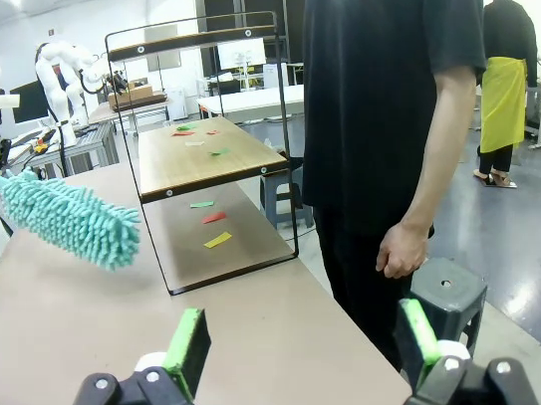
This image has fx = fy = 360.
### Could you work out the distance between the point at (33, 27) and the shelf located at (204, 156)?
271.1 in.

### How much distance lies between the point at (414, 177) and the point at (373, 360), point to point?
12.7 in.

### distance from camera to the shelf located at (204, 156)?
21.8 in.

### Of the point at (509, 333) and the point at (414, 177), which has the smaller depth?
The point at (414, 177).

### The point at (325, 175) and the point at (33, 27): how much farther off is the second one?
168.2 in.

